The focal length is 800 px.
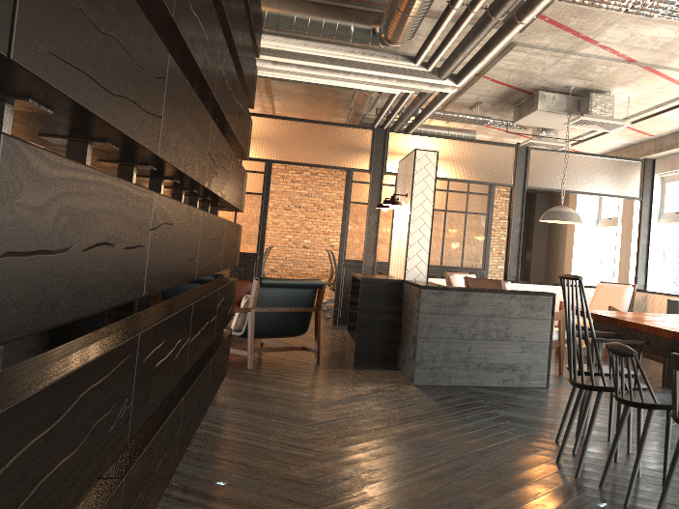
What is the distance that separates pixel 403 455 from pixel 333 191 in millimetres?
11513

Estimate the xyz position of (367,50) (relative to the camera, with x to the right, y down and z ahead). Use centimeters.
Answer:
(23, -173, 699)

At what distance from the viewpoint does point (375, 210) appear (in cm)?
1098

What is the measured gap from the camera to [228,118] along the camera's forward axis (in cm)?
436

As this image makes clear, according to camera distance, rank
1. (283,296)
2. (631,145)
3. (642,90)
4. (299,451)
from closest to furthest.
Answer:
(299,451)
(283,296)
(642,90)
(631,145)

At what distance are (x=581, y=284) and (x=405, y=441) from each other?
57.8 inches

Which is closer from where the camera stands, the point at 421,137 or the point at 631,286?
the point at 631,286

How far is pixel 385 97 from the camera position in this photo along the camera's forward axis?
10.7m

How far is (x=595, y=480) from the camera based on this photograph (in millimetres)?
3935

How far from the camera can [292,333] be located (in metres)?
7.86

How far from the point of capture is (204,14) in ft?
10.0

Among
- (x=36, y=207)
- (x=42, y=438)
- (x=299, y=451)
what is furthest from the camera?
(x=299, y=451)

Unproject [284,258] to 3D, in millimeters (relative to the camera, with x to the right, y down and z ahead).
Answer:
(-928, 62, 15699)

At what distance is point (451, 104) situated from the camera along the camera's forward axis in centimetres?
1065

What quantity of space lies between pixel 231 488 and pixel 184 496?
0.21 m

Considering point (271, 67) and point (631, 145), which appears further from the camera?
point (631, 145)

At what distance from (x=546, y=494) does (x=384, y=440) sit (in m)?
1.27

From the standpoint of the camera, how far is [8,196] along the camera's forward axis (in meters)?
1.26

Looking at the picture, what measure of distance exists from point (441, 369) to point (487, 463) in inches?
99.6

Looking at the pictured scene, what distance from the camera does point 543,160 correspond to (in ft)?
36.4

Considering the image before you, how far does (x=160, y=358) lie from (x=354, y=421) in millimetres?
2625

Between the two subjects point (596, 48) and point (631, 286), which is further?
point (631, 286)

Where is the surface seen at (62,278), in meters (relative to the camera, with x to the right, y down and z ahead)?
(-0.46, 0.04, 1.59)
